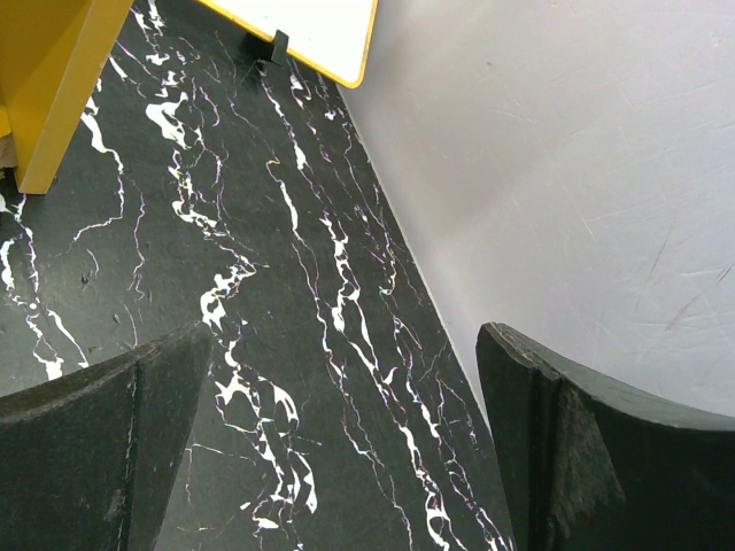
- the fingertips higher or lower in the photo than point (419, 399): higher
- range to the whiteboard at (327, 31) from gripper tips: 427 mm
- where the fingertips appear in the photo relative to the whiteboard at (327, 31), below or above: below
